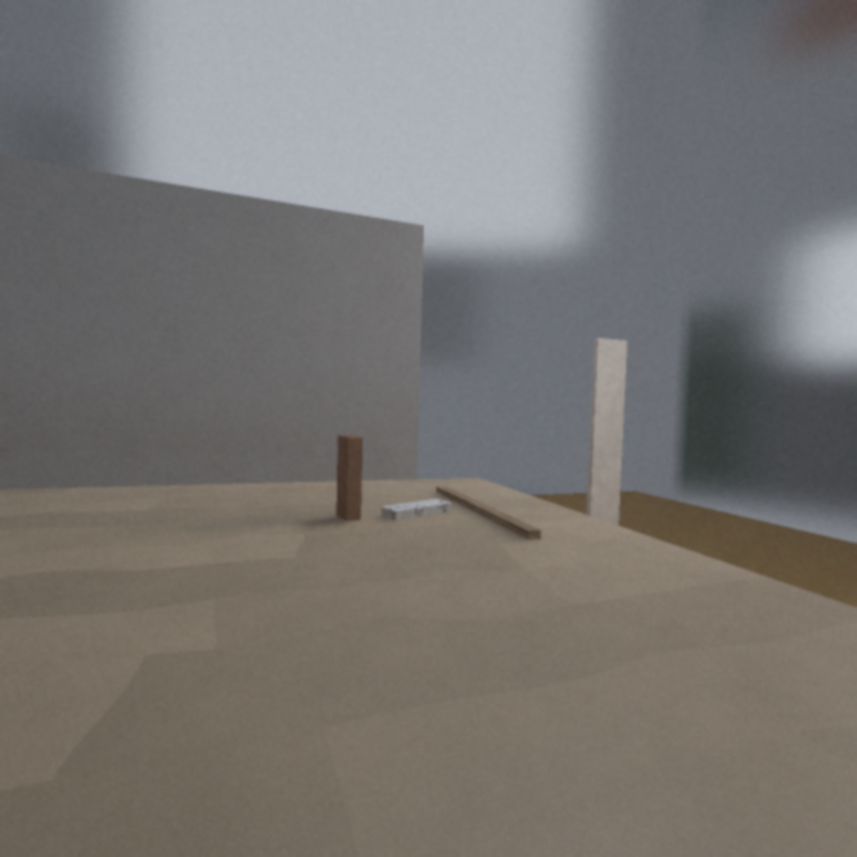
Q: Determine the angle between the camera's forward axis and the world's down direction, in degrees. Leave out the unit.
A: 87
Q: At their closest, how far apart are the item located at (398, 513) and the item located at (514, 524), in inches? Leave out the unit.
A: 0.8
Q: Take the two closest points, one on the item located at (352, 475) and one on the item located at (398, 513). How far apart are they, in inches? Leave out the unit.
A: 0.9
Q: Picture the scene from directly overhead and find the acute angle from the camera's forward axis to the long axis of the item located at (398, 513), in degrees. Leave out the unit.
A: 49
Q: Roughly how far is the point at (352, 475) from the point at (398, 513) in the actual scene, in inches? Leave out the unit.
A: 2.0
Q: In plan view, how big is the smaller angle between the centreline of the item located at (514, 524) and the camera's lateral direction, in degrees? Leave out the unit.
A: 71
